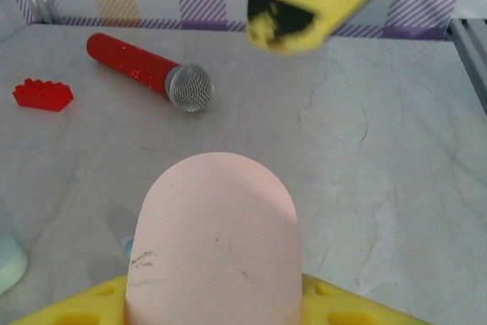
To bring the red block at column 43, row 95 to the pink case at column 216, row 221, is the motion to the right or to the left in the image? right
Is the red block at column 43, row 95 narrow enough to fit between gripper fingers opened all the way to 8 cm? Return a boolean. True
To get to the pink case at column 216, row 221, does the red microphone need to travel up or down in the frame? down
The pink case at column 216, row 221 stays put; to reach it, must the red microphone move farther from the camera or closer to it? closer
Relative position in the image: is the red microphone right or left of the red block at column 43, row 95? right
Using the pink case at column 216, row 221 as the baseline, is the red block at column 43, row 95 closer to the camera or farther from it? farther
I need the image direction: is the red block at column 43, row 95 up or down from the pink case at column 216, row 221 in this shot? up
